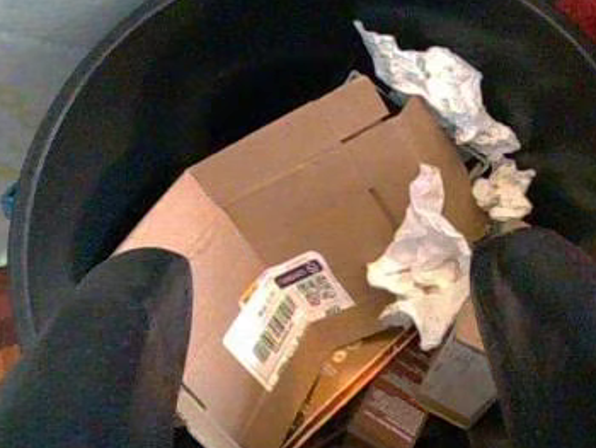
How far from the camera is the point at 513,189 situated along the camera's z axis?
0.425 meters

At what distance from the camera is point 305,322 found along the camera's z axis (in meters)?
0.495

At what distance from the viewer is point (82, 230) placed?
15.09 inches

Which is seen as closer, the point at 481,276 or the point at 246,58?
the point at 481,276

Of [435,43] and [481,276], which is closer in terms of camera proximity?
[481,276]

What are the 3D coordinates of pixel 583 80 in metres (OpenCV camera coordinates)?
(0.143, -0.072, 0.347)

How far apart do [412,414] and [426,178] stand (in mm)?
176

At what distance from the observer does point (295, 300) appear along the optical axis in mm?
491

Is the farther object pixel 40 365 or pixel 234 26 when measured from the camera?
pixel 234 26

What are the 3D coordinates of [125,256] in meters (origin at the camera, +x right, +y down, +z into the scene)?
(-0.023, 0.004, 0.092)

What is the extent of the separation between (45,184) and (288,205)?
0.513 ft

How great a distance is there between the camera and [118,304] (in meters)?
0.076

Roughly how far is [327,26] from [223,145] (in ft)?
0.354

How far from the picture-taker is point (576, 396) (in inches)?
2.72

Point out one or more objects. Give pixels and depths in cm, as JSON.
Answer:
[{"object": "torn cardboard box", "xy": [286, 212], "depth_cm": 45.2}]

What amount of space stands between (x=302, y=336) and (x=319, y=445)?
0.248ft

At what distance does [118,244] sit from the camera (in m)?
0.419

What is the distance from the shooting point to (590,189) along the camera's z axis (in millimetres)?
373
